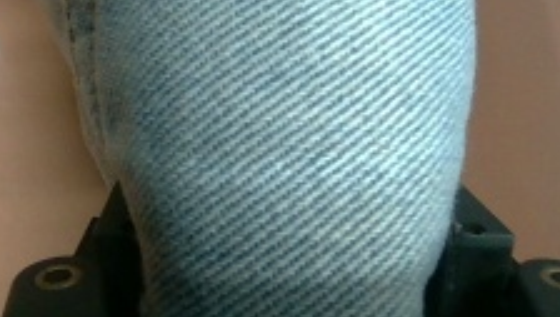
In the depth comparison of point 51,91 and point 448,148, the closer one is point 448,148.
Along the depth axis, point 498,56 lies beyond point 436,81 by 8.2 cm.
The direct distance between the denim located at 276,91 and point 96,273 works out to 3.4 cm.
A straight line from point 436,81 to point 498,240 would be 2.6 cm long.
